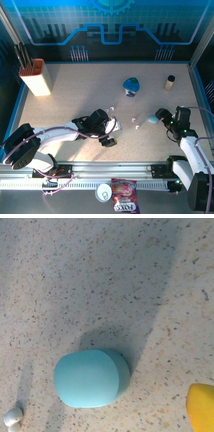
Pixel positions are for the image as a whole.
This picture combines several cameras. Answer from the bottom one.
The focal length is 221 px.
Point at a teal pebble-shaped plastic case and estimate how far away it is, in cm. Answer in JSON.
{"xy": [91, 378], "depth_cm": 15.3}
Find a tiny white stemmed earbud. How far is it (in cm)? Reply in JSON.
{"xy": [13, 418], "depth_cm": 21.9}
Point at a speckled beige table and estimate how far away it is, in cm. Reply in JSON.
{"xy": [140, 262], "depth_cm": 16.8}
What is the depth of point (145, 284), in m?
0.164
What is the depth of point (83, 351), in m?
0.162
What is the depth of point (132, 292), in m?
0.169
